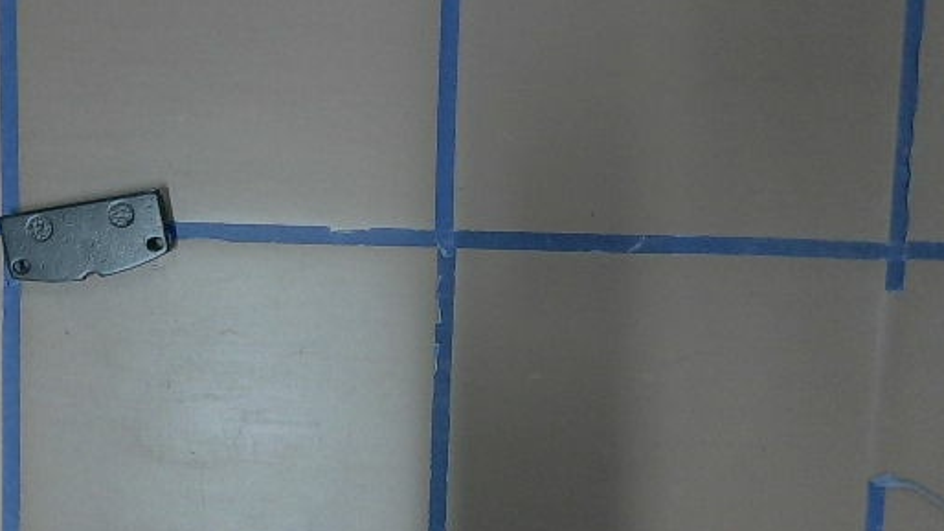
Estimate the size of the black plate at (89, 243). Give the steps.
True size ≈ 9.2 cm
Opposite edges: (5, 254), (175, 224)
Size in the image = √((175 - 5)² + (254 - 224)²) = 173 px
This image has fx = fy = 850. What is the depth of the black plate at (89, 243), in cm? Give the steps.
Depth = focal length · true size / size in the image = 850 · 9.2 / 173 = 45.2 cm
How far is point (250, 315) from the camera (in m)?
0.470
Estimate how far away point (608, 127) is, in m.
0.457
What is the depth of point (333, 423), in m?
0.474
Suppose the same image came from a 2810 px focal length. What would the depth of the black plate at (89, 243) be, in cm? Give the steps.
Depth = focal length · true size / size in the image = 2810 · 9.2 / 173 = 149.4 cm
